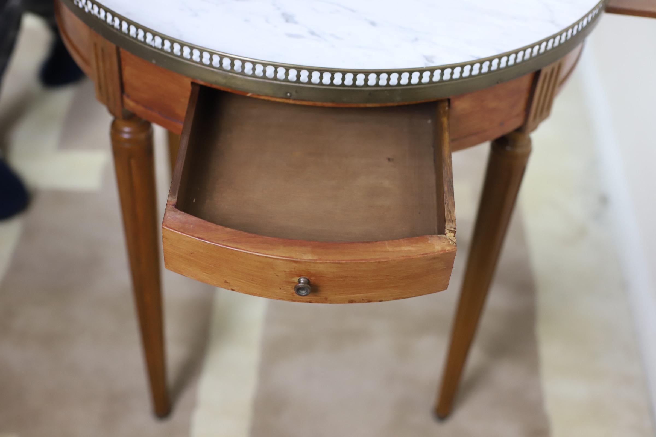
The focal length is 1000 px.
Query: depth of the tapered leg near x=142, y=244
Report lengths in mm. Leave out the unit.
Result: 1253
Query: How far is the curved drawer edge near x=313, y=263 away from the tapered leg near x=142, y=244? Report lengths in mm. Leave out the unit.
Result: 380
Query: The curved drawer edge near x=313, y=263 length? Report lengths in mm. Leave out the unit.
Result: 272
